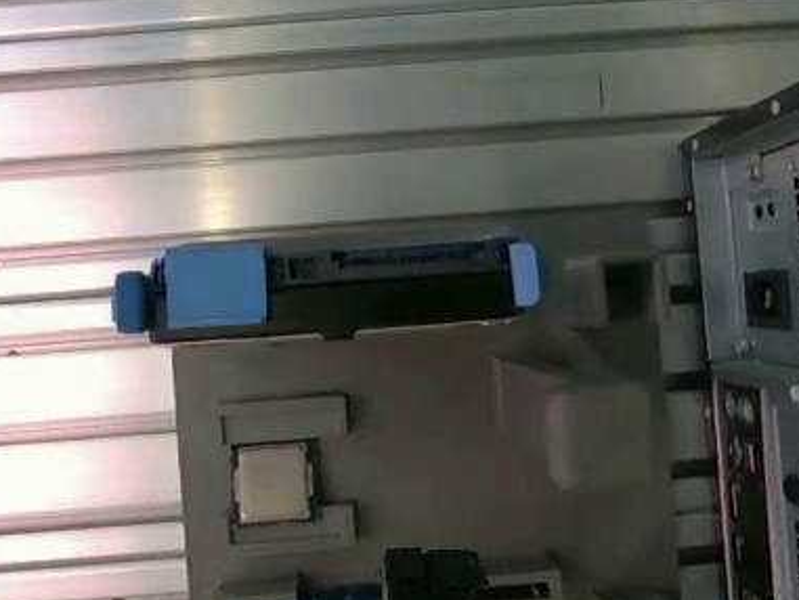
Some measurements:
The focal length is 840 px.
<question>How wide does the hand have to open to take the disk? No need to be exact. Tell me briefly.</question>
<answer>The breadth of the disk is about 23 mm.</answer>
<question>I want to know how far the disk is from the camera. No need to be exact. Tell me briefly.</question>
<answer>The distance from the camera to the disk is 223 mm.</answer>
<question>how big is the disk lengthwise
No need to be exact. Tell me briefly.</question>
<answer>In real life, the disk is about 109 mm long.</answer>
